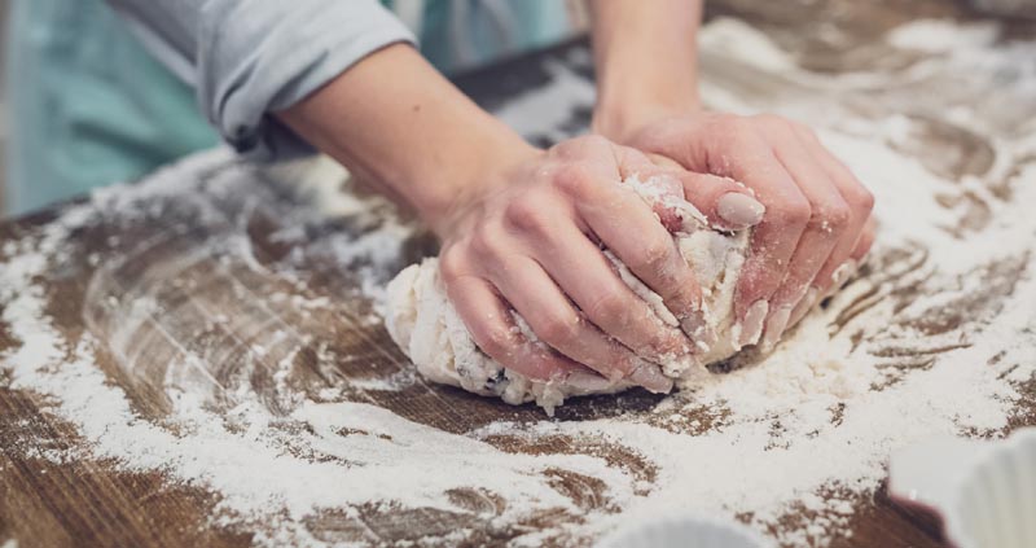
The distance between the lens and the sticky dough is 28.2 in.
